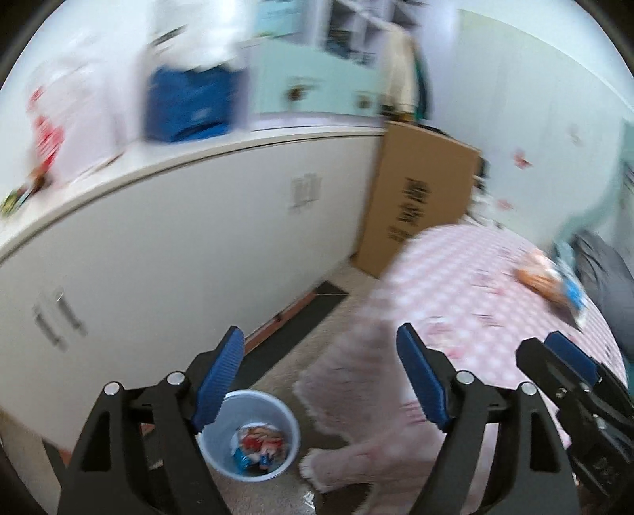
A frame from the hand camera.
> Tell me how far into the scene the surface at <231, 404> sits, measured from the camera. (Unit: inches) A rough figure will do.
About 21 in.
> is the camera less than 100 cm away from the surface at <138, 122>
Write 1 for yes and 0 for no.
1
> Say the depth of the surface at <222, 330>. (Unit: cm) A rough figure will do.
About 74 cm.
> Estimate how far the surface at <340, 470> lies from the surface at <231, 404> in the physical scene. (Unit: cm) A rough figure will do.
About 42 cm.
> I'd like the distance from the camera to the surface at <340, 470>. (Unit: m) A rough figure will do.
About 0.23 m.
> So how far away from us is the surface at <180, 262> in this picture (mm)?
About 495 mm.
